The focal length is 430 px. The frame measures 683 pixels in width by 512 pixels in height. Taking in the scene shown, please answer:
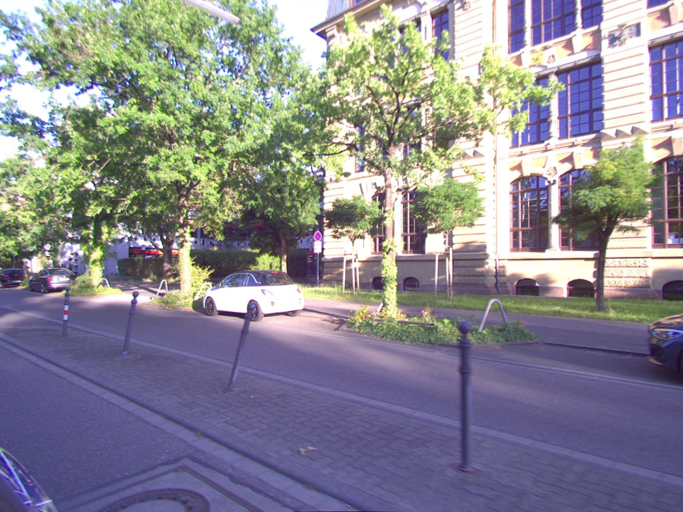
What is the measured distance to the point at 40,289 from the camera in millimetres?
25853

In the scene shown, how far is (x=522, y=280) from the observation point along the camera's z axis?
789 inches

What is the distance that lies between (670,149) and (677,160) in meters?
1.40

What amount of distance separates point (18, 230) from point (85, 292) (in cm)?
1420

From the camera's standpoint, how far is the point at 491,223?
20330 mm

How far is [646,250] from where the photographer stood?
16514 mm

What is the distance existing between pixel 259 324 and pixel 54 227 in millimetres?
26092

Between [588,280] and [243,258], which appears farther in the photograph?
[243,258]

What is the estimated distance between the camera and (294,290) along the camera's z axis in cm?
1292

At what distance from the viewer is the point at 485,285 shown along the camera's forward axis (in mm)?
19855

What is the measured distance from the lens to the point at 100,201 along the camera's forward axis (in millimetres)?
18552

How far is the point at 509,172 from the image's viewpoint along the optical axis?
2039cm

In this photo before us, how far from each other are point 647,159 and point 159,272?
40.1 meters

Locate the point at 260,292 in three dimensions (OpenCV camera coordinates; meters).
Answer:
(-2.33, 1.01, 12.28)

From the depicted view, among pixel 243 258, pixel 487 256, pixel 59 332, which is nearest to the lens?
pixel 59 332

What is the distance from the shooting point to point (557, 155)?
62.3 feet

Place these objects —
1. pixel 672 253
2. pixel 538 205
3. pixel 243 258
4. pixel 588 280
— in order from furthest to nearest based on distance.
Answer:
pixel 243 258 > pixel 538 205 > pixel 588 280 > pixel 672 253

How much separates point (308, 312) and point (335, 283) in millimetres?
11682

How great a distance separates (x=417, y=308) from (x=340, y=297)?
4985mm

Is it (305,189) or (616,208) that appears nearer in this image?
(616,208)

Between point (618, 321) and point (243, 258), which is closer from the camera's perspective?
point (618, 321)

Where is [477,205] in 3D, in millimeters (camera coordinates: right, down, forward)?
(5182, -1861, 16180)

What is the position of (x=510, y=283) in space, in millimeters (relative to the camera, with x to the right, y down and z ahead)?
(8001, 1260, 20082)
